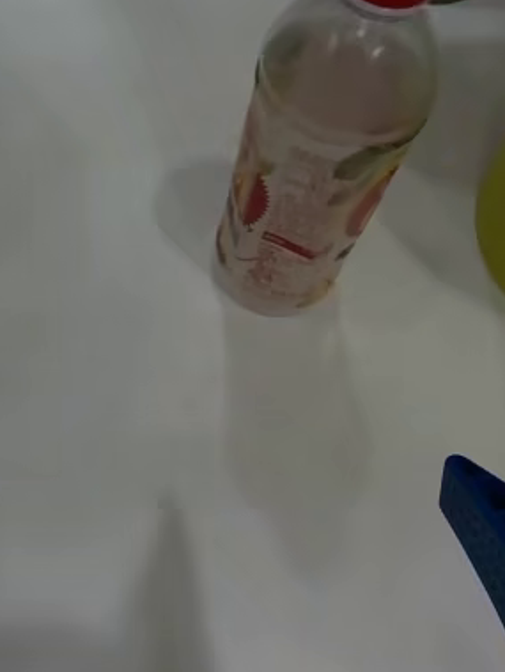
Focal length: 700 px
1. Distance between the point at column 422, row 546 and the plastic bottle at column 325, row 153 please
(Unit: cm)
19.4 centimetres
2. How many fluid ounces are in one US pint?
One US pint is 16 US fluid ounces.
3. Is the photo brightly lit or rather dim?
The photo is rather dim, with soft shadows.
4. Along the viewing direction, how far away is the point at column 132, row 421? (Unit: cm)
33.6 centimetres
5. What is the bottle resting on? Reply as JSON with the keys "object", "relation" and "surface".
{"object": "bottle", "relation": "on", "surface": "white surface"}
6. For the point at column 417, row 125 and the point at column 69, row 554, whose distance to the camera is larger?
The point at column 69, row 554
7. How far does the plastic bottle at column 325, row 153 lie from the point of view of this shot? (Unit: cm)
25.7 centimetres
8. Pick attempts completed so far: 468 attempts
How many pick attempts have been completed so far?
468 attempts
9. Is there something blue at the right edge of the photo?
Yes, a blue object is partly visible at the right edge.
